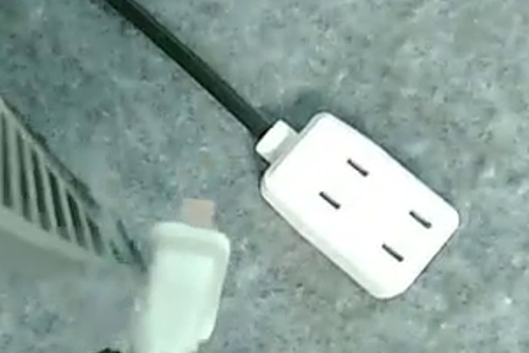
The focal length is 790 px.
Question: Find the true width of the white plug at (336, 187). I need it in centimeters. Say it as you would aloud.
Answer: three centimetres

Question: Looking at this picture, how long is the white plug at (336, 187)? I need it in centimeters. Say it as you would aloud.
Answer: six centimetres

